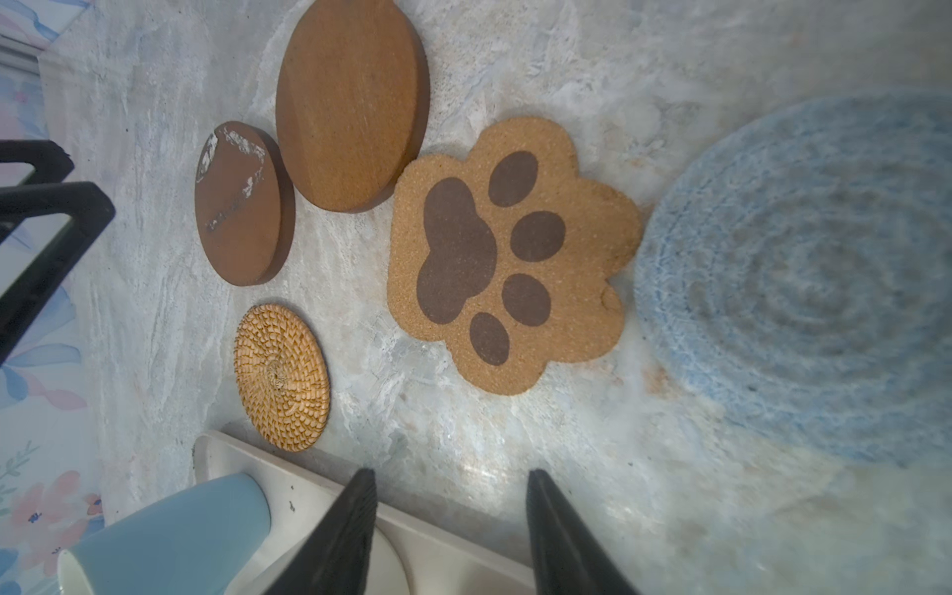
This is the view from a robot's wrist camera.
### Relative to where the hand is now, is the marked brown disc left or right?
left

### How far ahead of your fingertips is the marked brown disc, counting only the way the gripper faces (centimetres)? Number only.
18

### Up or down relative to the camera picture to get the arm pointing at the marked brown disc?
up

